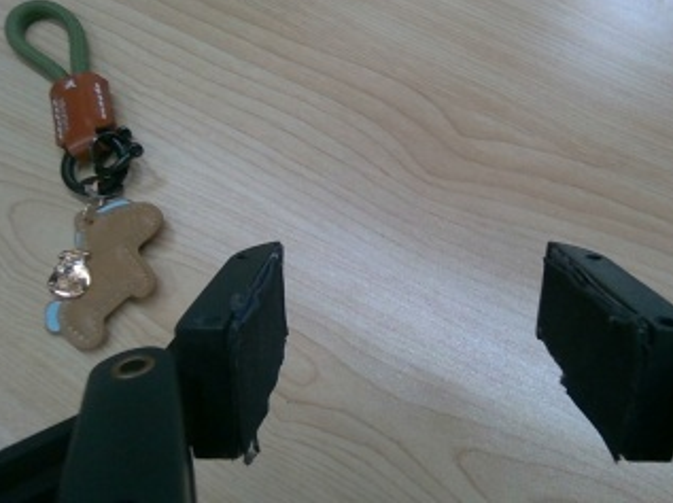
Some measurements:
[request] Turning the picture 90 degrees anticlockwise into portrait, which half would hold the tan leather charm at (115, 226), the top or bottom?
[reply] Bottom
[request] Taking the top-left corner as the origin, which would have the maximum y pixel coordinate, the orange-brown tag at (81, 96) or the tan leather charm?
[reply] The tan leather charm
